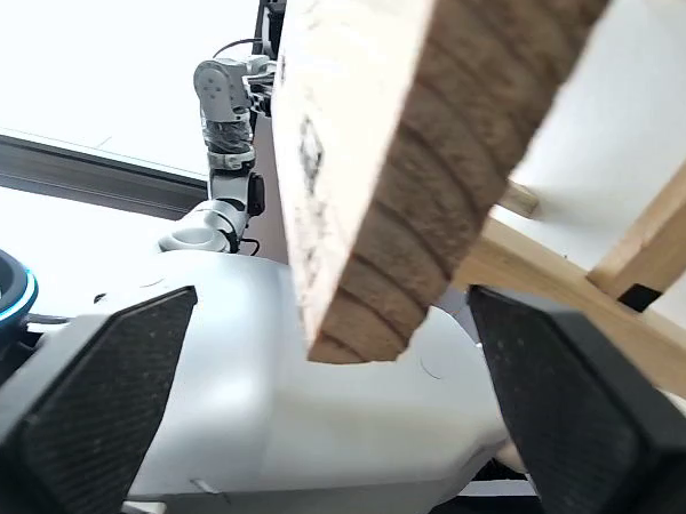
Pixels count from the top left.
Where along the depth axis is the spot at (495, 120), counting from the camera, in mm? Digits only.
69

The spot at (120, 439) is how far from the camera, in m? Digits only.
0.070

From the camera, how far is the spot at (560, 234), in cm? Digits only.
28.3

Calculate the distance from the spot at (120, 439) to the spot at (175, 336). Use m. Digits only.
0.026

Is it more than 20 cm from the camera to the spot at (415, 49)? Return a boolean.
false

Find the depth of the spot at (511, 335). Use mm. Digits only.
74

